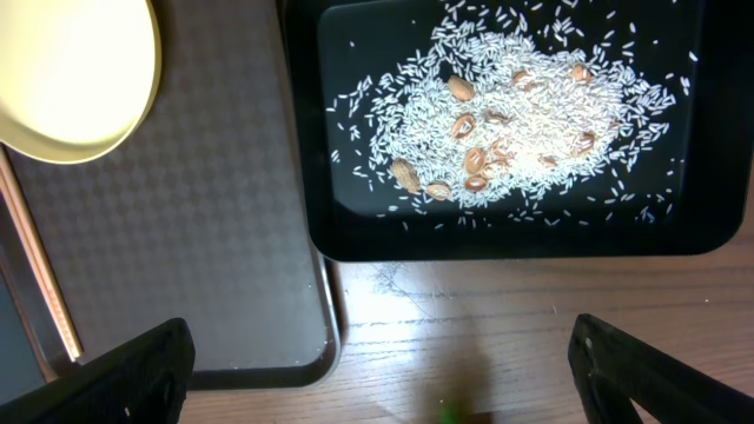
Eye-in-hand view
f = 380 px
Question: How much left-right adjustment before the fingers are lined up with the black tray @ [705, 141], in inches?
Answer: Centering the tool tip on the black tray @ [705, 141] calls for a sideways translation of 9 inches right.

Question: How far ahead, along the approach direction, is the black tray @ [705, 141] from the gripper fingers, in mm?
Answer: Along the tool axis, the black tray @ [705, 141] sits beyond the tool tip by 174 millimeters.

